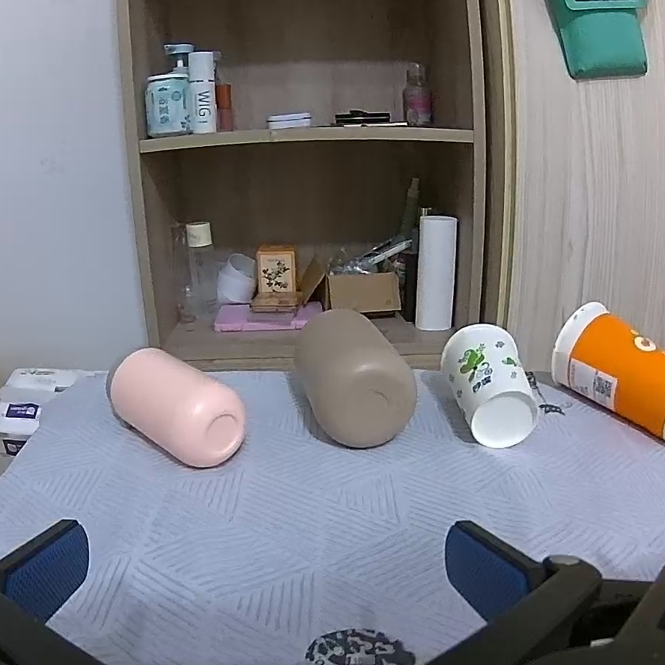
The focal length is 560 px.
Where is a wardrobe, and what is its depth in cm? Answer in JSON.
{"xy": [642, 204], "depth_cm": 61.5}
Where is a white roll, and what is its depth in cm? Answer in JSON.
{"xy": [439, 231], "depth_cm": 78.2}
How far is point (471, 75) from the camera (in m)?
0.632
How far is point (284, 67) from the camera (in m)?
0.877
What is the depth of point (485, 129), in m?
0.656
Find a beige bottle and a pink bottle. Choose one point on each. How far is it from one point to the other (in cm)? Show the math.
Beige bottle: at (359, 387), depth ≈ 37.1 cm
Pink bottle: at (185, 410), depth ≈ 36.1 cm
Difference across the image ≈ 11.6 cm
Depth difference = 37.1 - 36.1 = 1.0 cm
Total distance = sqrt(difference across the image^2 + depth difference^2) = sqrt(11.6^2 + 1.0^2) = 11.6 cm
